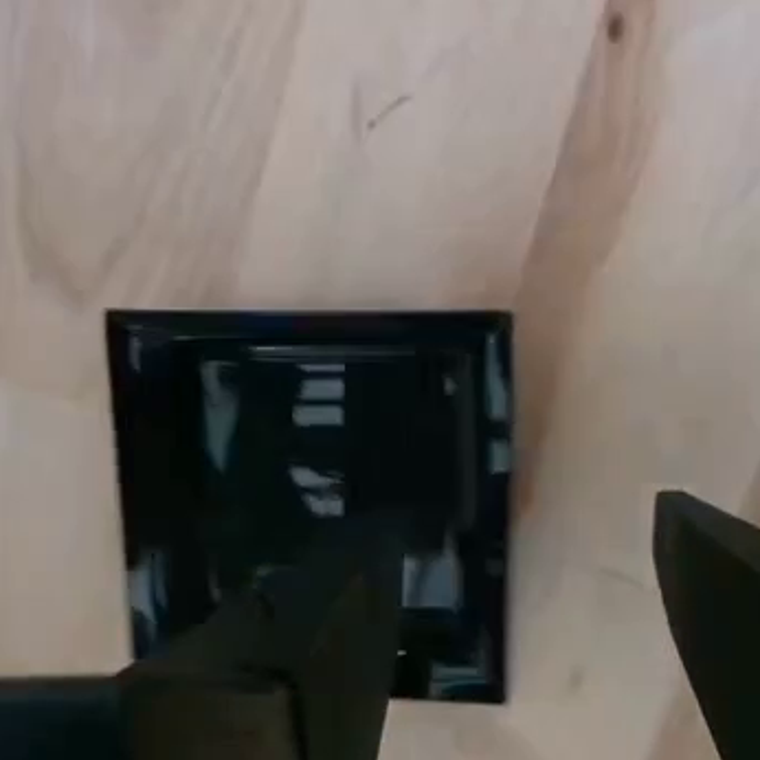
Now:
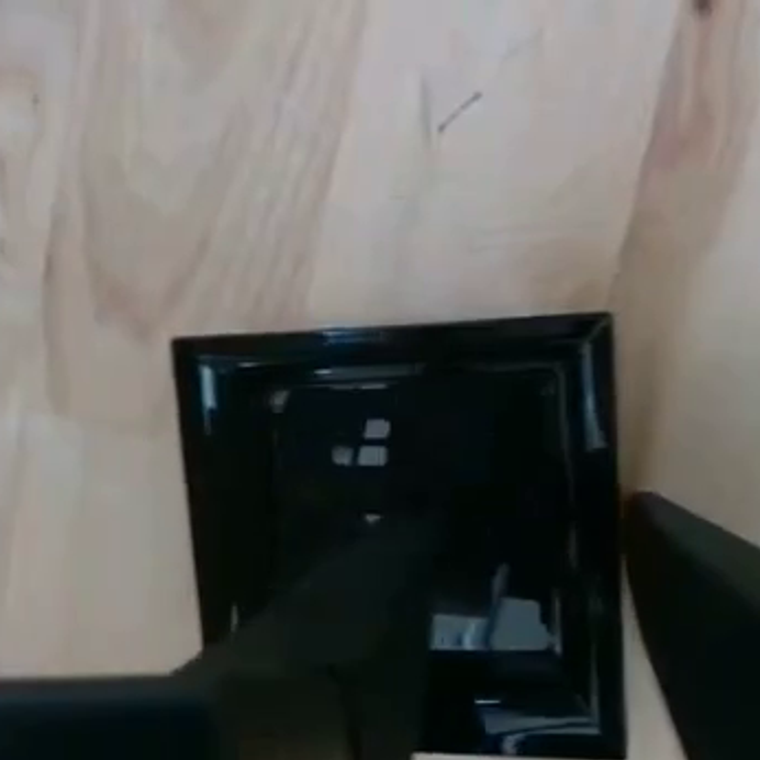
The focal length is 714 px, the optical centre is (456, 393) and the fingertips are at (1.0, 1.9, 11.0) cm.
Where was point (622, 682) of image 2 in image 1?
[504, 632]
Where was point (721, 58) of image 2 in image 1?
[629, 81]
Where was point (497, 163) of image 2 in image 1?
[422, 161]
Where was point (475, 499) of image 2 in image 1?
[386, 467]
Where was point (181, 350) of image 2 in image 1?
[113, 321]
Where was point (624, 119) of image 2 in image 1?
[540, 129]
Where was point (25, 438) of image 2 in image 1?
out of view
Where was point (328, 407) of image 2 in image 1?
[253, 377]
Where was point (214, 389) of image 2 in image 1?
[144, 360]
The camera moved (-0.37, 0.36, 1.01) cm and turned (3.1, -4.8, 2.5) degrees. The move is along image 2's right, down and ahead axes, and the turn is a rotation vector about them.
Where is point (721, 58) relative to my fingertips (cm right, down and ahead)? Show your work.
Match in image 1: (629, 81)
Lens distortion: small
With the camera's turn undone = (629, 81) rotated by (-3.1, 4.8, -2.5) degrees = (676, 111)
Shift in y = 111 - 58 = 53 px
Pixels from centre = 111 - 393 = -282 px
Depth = (focal length · move down - pixels from centre · move ahead) / shift = (714 · 0.36 - (-282) · 1.01) / 53 = (257.04 - (-284.82)) / 53 = 541.86 / 53 = 10.2 cm
Right of the camera = (x - centre x) · depth / focal length = (721 - 456) · 10.2 / 714 = 3.8 cm
Down from the camera = (y - centre y) · depth / focal length = (58 - 393) · 10.2 / 714 = -4.8 cm
Offset = (right, down, depth) - fingertips = (3.8, -4.8, 10.2) - (1.0, 1.9, 11.0) = (2.8, -6.7, -0.8) cm
Would the fingertips close on that exact spot? no
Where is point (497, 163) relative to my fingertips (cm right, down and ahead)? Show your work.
Match in image 1: (422, 161)
Lens distortion: small
With the camera's turn undone = (422, 161) rotated by (-3.1, 4.8, -2.5) degrees = (473, 204)
Shift in y = 204 - 163 = 41 px
Pixels from centre = 204 - 393 = -189 px
Depth = (focal length · move down - pixels from centre · move ahead) / shift = (714 · 0.36 - (-189) · 1.01) / 41 = (257.04 - (-190.89)) / 41 = 447.93 / 41 = 10.9 cm
Right of the camera = (x - centre x) · depth / focal length = (497 - 456) · 10.9 / 714 = 0.6 cm
Down from the camera = (y - centre y) · depth / focal length = (163 - 393) · 10.9 / 714 = -3.5 cm
Offset = (right, down, depth) - fingertips = (0.6, -3.5, 10.9) - (1.0, 1.9, 11.0) = (-0.4, -5.4, -0.1) cm
Would the fingertips close on that exact spot? no
